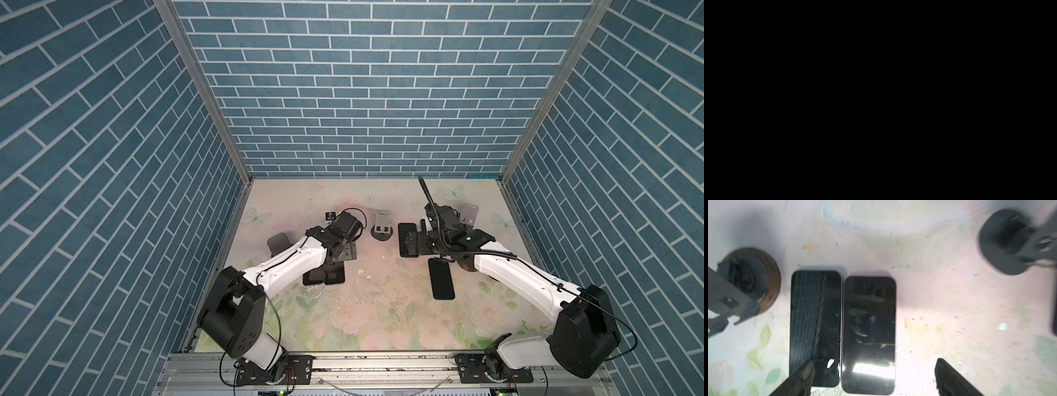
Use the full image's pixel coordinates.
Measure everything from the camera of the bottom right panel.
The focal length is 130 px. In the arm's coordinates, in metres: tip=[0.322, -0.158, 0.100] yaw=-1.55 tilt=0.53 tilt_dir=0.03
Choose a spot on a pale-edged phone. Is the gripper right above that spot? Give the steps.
Pale-edged phone: pixel (814, 318)
Spot straight below the gripper: (872, 331)
Error right in the picture ≈ -0.080 m
Error up in the picture ≈ 0.017 m
Picture right, in the arm's axes = (cos(yaw), sin(yaw)) = (cos(-1.55), sin(-1.55)) = (0.021, -1.000)
Picture up, in the arm's axes = (-sin(yaw), cos(yaw)) = (1.000, 0.021)
Move = error right · picture right + error up · picture up = -0.080 · (0.021, -1.000) + 0.017 · (1.000, 0.021) = (0.015, 0.080) m
New position = tip + move = (0.322, -0.158) + (0.015, 0.080) = (0.337, -0.078) m
Length of the move = √(0.015² + 0.080²) = 0.081 m
Lined up (within 0.02 m)? 0.081 ≥ 0.02, so no
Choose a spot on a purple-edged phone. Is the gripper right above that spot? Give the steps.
Purple-edged phone: pixel (868, 322)
Spot straight below the gripper: (872, 331)
Error right in the picture ≈ -0.005 m
Error up in the picture ≈ 0.011 m
Picture right, in the arm's axes = (cos(yaw), sin(yaw)) = (cos(-1.55), sin(-1.55)) = (0.021, -1.000)
Picture up, in the arm's axes = (-sin(yaw), cos(yaw)) = (1.000, 0.021)
Move = error right · picture right + error up · picture up = -0.005 · (0.021, -1.000) + 0.011 · (1.000, 0.021) = (0.011, 0.005) m
New position = tip + move = (0.322, -0.158) + (0.011, 0.005) = (0.333, -0.153) m
Length of the move = √(0.011² + 0.005²) = 0.012 m
Lined up (within 0.02 m)? 0.012 < 0.02, so yes
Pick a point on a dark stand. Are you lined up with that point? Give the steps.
Dark stand: pixel (1001, 245)
Spot straight below the gripper: (872, 331)
Error right in the picture ≈ 0.180 m
Error up in the picture ≈ 0.109 m
Picture right, in the arm's axes = (cos(yaw), sin(yaw)) = (cos(-1.55), sin(-1.55)) = (0.021, -1.000)
Picture up, in the arm's axes = (-sin(yaw), cos(yaw)) = (1.000, 0.021)
Move = error right · picture right + error up · picture up = 0.180 · (0.021, -1.000) + 0.109 · (1.000, 0.021) = (0.113, -0.178) m
New position = tip + move = (0.322, -0.158) + (0.113, -0.178) = (0.435, -0.336) m
Length of the move = √(0.113² + (-0.178)²) = 0.211 m
Lined up (within 0.02 m)? 0.211 ≥ 0.02, so no
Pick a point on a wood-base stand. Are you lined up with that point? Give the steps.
Wood-base stand: pixel (769, 284)
Spot straight below the gripper: (872, 331)
Error right in the picture ≈ -0.144 m
Error up in the picture ≈ 0.061 m
Picture right, in the arm's axes = (cos(yaw), sin(yaw)) = (cos(-1.55), sin(-1.55)) = (0.021, -1.000)
Picture up, in the arm's axes = (-sin(yaw), cos(yaw)) = (1.000, 0.021)
Move = error right · picture right + error up · picture up = -0.144 · (0.021, -1.000) + 0.061 · (1.000, 0.021) = (0.058, 0.145) m
New position = tip + move = (0.322, -0.158) + (0.058, 0.145) = (0.380, -0.013) m
Length of the move = √(0.058² + 0.145²) = 0.156 m
Lined up (within 0.02 m)? 0.156 ≥ 0.02, so no
